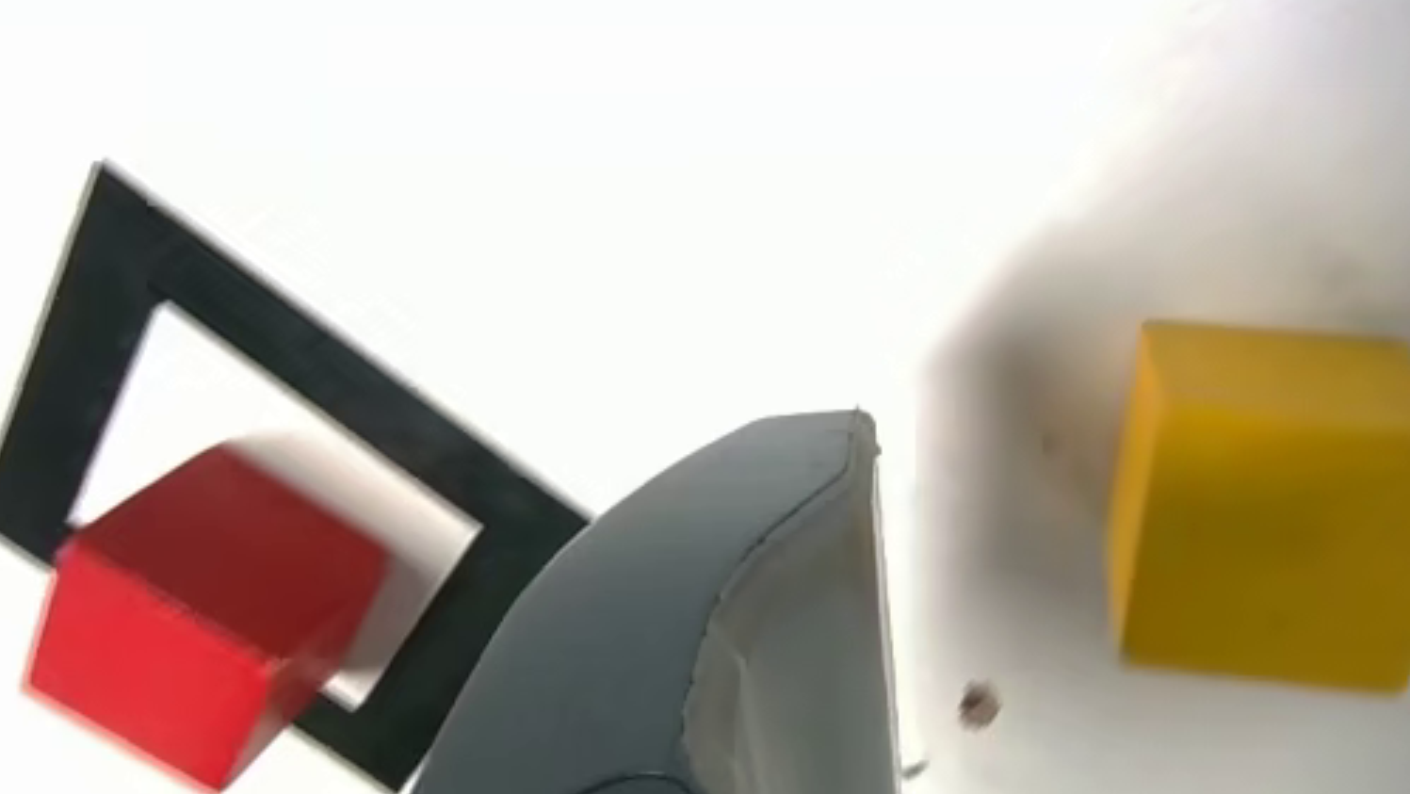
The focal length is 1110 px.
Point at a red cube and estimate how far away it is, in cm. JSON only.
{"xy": [199, 614], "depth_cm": 18.4}
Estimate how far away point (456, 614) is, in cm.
22.5
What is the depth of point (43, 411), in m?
0.22
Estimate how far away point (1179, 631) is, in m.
0.15
